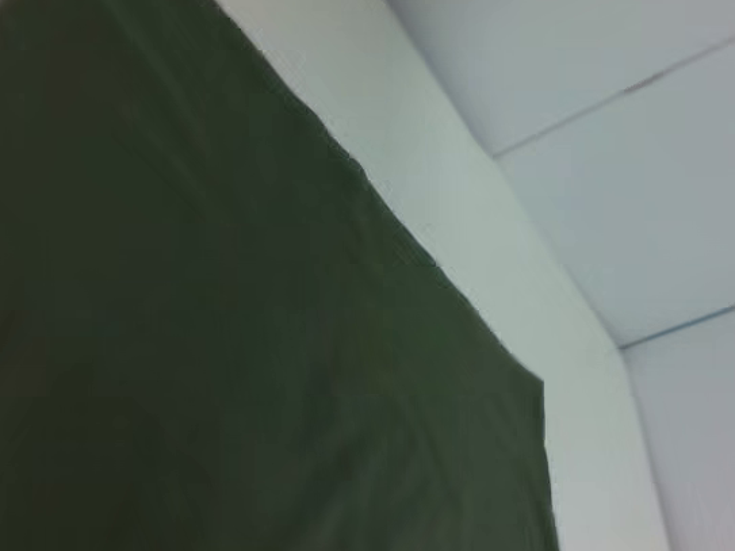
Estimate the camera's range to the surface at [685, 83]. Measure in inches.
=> It's roughly 32.6 in from the lens.
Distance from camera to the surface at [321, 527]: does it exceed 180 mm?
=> yep
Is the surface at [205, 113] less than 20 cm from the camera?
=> nope
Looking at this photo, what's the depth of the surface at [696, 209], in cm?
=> The camera is 93.3 cm from the surface at [696, 209].
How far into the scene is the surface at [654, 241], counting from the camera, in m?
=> Maybe 0.968 m.
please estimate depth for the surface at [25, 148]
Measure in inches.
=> It's roughly 11.6 in from the lens.
